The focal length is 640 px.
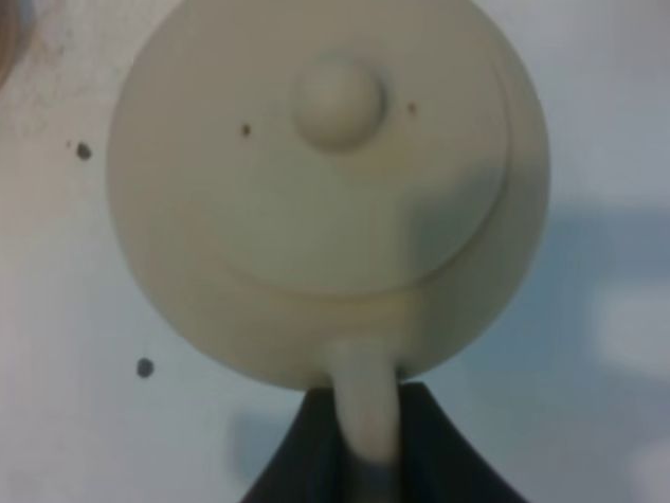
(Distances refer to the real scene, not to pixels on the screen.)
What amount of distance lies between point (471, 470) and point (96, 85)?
7.90 inches

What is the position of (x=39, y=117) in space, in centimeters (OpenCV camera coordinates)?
(-10.3, -4.7, 22.8)

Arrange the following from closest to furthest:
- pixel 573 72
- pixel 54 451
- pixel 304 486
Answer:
1. pixel 304 486
2. pixel 54 451
3. pixel 573 72

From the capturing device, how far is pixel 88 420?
0.225 metres

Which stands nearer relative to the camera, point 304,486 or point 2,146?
point 304,486

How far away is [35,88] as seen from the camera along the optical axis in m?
0.229

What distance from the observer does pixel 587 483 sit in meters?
0.263

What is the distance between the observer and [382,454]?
0.323 feet

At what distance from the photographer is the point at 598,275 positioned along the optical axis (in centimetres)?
26.8

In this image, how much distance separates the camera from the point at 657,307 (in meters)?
0.272

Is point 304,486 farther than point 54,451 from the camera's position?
No

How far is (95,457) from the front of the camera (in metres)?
0.224

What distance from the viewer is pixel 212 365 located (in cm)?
23.5

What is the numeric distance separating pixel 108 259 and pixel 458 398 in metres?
0.140

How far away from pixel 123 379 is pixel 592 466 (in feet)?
0.615

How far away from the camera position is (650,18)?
279 millimetres

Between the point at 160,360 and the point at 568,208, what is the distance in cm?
17.2

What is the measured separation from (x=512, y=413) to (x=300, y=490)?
19.2cm

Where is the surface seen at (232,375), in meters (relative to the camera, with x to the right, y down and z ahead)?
(-0.038, 0.045, 0.237)

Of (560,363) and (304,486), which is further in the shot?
(560,363)

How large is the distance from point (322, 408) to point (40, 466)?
0.518ft

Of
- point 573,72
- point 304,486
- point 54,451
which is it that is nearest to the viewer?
point 304,486

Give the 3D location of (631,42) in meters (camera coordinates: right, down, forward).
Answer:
(0.127, -0.089, 0.278)
